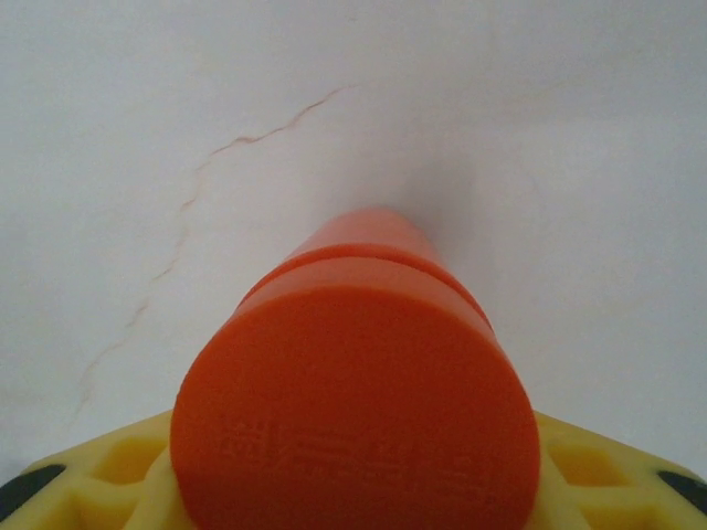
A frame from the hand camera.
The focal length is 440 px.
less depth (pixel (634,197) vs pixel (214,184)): pixel (634,197)
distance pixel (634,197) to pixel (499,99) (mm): 63
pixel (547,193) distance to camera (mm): 169
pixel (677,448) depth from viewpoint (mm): 175
